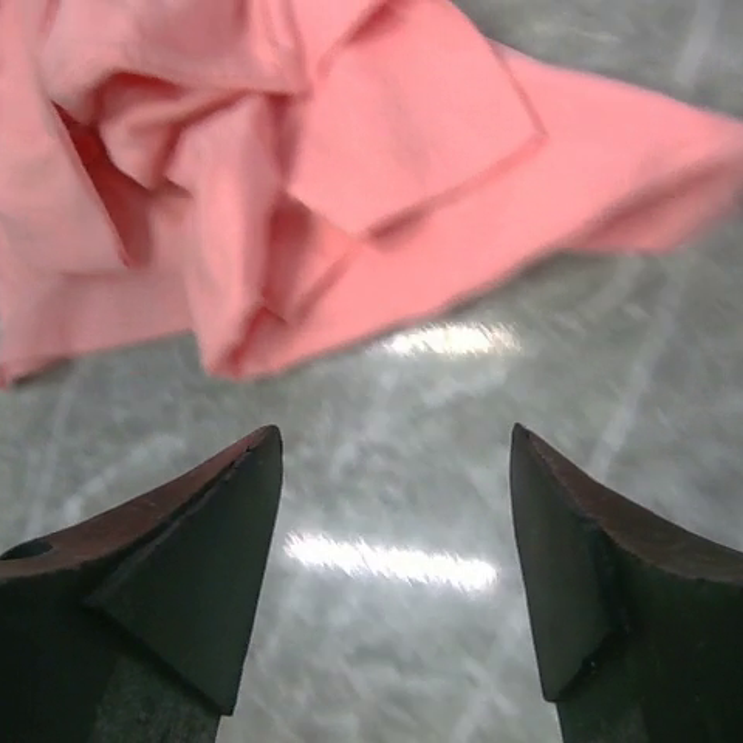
Input: how much to nudge the hand left or right for the bare marble
Use cm. Number only. Positive means right.
Output: 13.0
Input: In gripper-forward terms, how far away is the bare marble from the tips? Use cm. Number only.
Output: 7.8
